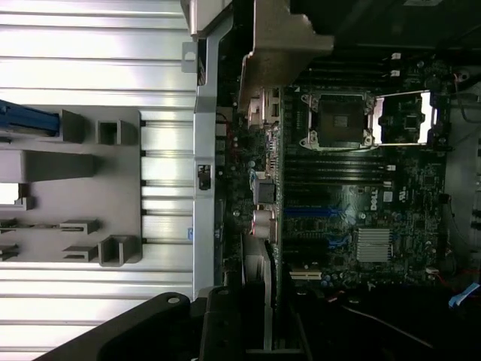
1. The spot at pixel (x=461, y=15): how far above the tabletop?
90 mm
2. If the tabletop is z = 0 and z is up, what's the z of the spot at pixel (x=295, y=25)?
305 mm
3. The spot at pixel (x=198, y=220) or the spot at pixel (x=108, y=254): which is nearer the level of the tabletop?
The spot at pixel (x=108, y=254)
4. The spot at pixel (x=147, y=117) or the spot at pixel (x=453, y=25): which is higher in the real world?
The spot at pixel (x=453, y=25)
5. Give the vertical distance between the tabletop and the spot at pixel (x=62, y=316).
0 mm
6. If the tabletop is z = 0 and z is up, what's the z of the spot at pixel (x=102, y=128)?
38 mm
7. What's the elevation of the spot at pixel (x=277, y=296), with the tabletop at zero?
282 mm
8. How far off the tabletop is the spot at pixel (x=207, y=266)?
164 mm
